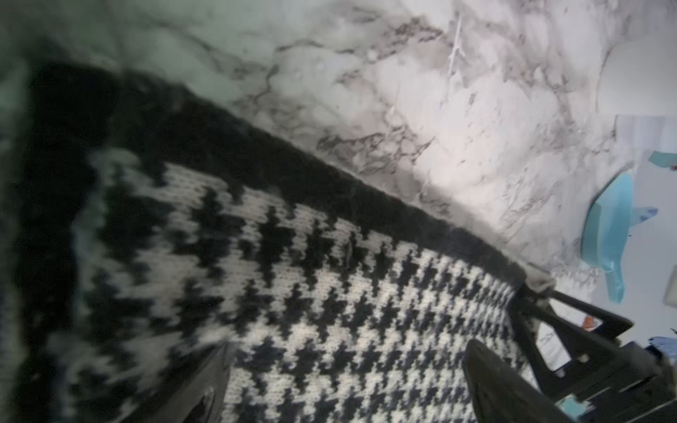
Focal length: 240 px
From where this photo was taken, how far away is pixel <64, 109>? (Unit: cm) 6.4 cm
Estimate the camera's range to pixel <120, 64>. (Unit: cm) 6.8 cm
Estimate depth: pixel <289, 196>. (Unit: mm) 100 mm
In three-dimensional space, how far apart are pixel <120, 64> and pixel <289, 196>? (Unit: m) 0.062 m
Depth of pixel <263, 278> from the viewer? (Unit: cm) 9.8 cm
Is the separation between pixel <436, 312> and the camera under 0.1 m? nope
